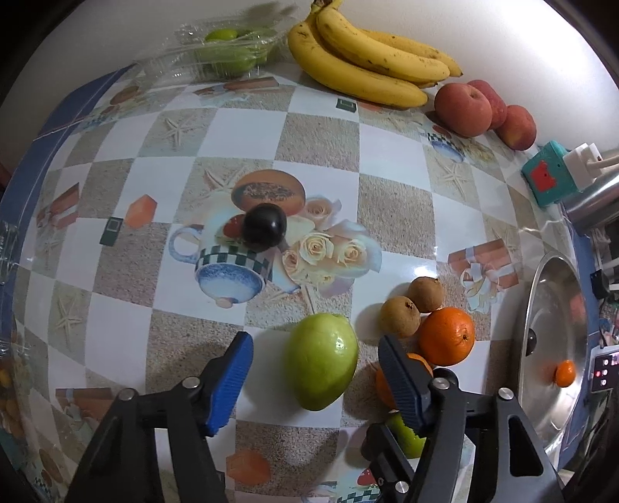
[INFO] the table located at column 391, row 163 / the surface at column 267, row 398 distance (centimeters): 20.1
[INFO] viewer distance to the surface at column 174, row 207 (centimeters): 15.0
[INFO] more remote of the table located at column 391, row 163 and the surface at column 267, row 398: table located at column 391, row 163
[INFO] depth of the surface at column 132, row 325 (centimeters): 12.6
